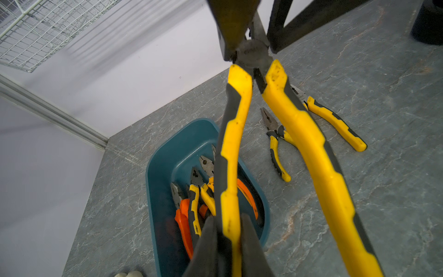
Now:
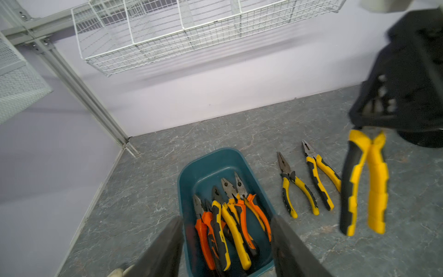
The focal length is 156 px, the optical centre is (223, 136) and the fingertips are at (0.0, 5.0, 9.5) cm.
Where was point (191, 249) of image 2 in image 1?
[173, 245]
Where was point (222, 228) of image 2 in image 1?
[199, 216]
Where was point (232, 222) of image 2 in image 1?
[213, 205]
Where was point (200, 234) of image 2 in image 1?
[181, 226]
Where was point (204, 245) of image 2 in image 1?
[185, 237]
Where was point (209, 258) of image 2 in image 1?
[191, 251]
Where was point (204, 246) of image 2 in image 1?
[185, 239]
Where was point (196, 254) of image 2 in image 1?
[178, 250]
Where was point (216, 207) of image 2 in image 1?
[192, 192]
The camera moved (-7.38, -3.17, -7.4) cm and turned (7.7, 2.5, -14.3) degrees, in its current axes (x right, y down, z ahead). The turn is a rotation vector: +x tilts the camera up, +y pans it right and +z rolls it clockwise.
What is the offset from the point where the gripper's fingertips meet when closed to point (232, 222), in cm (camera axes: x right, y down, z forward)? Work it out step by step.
Match in image 1: (213, 205)
Lens distortion: small
With the camera's turn undone = (213, 205) rotated by (-7.7, -2.5, 14.3) degrees = (184, 226)
Shift in x = 184 - 232 = -48 px
Pixels from centre = 184 - 223 = -39 px
Depth = (focal length * move right - pixels from centre * move ahead) / shift = (156 * (-7.38) - (-39) * (-7.4)) / (-48) = (-1151.28 - 288.6) / (-48) = -1439.88 / (-48) = 30.0 cm
Right of the camera: about 1.8 cm
Down from the camera: about 15.6 cm
Offset = (right, down, depth) - fingertips = (1.8, 15.6, 30.0) - (0.0, 5.0, 9.5) = (1.8, 10.6, 20.5) cm
Would the fingertips close on that exact spot? no
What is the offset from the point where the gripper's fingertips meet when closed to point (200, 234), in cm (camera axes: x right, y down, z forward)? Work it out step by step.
Match in image 1: (181, 226)
Lens distortion: small
With the camera's turn undone = (181, 226) rotated by (-7.7, -2.5, 14.3) degrees = (143, 242)
Shift in x = 143 - 200 = -57 px
Pixels from centre = 143 - 223 = -80 px
Depth = (focal length * move right - pixels from centre * move ahead) / shift = (156 * (-7.38) - (-80) * (-7.4)) / (-57) = (-1151.28 - 592) / (-57) = -1743.28 / (-57) = 30.6 cm
Right of the camera: about -4.5 cm
Down from the camera: about 18.1 cm
Offset = (right, down, depth) - fingertips = (-4.5, 18.1, 30.6) - (0.0, 5.0, 9.5) = (-4.5, 13.1, 21.1) cm
Would the fingertips close on that exact spot? no
